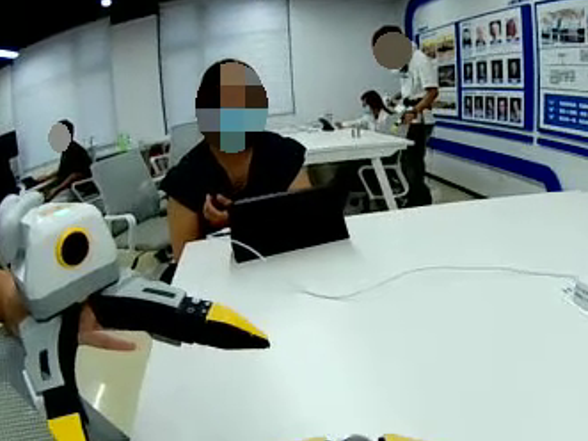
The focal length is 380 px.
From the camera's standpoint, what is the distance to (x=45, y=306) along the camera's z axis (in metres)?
0.202

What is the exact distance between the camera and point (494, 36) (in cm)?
269.4

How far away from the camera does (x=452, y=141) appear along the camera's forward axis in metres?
3.849

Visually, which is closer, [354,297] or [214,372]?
[214,372]

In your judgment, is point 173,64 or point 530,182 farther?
point 173,64

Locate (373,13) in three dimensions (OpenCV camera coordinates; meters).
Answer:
(0.941, -2.812, 4.400)

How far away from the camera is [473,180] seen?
11.706ft

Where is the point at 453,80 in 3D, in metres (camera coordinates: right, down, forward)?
(1.642, -1.549, 3.563)

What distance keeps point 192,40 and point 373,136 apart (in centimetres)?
299.8

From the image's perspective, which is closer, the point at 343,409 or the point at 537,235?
the point at 343,409

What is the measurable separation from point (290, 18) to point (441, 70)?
200.4cm

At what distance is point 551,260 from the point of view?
21.10 inches

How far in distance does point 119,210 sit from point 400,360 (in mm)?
2294

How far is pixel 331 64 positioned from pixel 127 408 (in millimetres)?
4400

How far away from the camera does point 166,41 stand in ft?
13.765

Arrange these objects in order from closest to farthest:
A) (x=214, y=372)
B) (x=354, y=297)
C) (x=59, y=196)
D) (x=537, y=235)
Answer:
(x=214, y=372) → (x=354, y=297) → (x=537, y=235) → (x=59, y=196)

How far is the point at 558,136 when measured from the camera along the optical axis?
7.248 feet

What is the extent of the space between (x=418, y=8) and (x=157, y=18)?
3251 mm

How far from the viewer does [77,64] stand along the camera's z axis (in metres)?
4.038

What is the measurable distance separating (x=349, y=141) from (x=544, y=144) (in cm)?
156.0

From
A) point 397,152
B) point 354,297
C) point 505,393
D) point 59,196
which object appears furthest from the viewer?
point 59,196

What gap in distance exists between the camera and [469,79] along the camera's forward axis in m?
3.259

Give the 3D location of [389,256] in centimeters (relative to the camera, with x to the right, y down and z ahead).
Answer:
(16.6, 6.3, 63.3)
